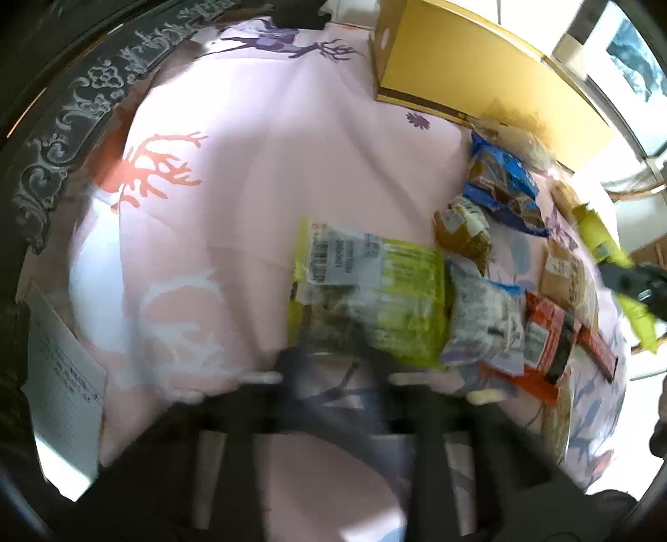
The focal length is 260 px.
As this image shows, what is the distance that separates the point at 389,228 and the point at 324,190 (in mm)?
53

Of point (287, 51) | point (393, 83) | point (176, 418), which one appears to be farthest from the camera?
point (287, 51)

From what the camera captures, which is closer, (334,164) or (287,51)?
(334,164)

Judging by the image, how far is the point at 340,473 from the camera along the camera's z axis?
11.3cm

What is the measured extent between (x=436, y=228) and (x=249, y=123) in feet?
0.581

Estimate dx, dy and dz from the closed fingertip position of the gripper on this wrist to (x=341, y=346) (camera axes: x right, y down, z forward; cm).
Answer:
(0.5, 0.7, 0.1)

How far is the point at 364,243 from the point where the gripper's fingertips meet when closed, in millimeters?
53

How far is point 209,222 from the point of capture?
0.506ft

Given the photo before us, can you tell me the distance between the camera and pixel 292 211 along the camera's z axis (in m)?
0.166

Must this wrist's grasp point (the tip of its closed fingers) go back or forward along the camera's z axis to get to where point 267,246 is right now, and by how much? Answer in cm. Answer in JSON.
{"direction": "forward", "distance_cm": 2.6}

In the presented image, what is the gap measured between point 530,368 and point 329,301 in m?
0.155

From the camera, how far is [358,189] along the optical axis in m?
0.179

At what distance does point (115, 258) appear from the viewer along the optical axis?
13.0 cm

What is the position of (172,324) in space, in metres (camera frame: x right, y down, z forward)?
(-0.090, 0.032, 0.122)

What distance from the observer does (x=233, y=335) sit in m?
0.134

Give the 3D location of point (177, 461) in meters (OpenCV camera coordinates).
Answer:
(-0.042, 0.052, 0.044)

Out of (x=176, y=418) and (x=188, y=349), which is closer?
(x=176, y=418)

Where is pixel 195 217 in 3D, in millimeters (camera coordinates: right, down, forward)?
(-92, -33, 153)

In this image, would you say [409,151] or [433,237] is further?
[409,151]

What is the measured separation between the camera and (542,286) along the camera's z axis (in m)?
0.175

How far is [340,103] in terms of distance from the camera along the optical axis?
21.2 centimetres

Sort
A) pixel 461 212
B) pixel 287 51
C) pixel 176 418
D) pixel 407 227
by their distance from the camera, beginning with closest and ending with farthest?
pixel 176 418 < pixel 461 212 < pixel 407 227 < pixel 287 51

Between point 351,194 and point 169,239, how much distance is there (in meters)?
0.127

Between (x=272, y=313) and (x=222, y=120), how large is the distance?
17.6 cm

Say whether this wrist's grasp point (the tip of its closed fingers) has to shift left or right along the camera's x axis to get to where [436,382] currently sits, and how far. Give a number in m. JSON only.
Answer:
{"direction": "right", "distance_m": 0.066}

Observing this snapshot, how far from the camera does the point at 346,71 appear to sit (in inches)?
9.36

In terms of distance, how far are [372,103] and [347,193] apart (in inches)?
4.93
